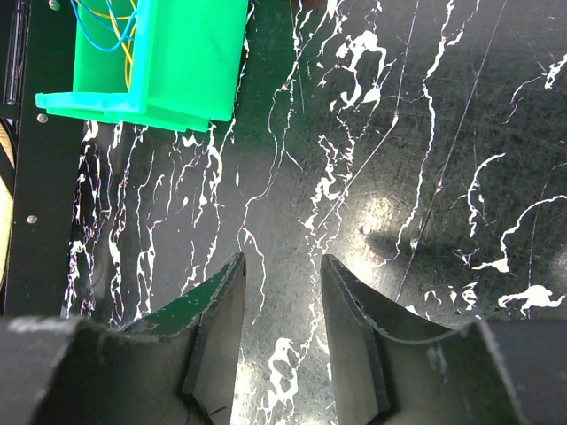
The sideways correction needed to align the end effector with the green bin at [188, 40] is 5.5 cm to the left.
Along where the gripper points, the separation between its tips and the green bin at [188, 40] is 12.6 cm.
